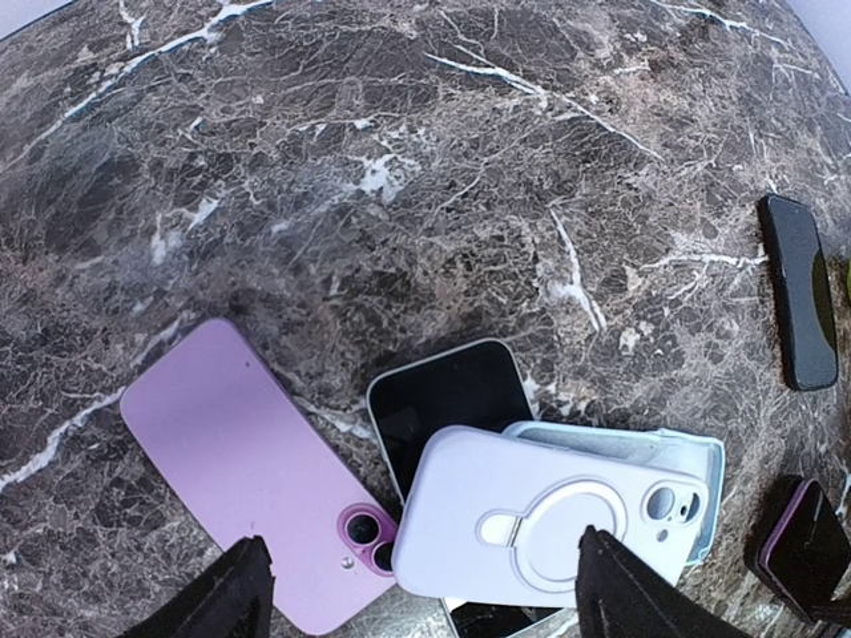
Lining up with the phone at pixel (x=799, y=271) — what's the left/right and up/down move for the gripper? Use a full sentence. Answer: To line the gripper up with the phone at pixel (x=799, y=271), it should move 0.284 m to the right and 0.017 m up.
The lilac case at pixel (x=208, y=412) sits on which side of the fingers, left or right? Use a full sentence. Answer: Relative to my fingers, the lilac case at pixel (x=208, y=412) is on my left.
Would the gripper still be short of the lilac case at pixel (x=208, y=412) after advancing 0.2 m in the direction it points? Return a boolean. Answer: False
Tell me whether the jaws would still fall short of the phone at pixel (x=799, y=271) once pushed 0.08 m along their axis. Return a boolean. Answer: True
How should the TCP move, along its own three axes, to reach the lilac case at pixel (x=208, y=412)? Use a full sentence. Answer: The TCP reaches the lilac case at pixel (x=208, y=412) after a tool-frame translation of 0.094 m to the left, 0.024 m down and 0.089 m forward.
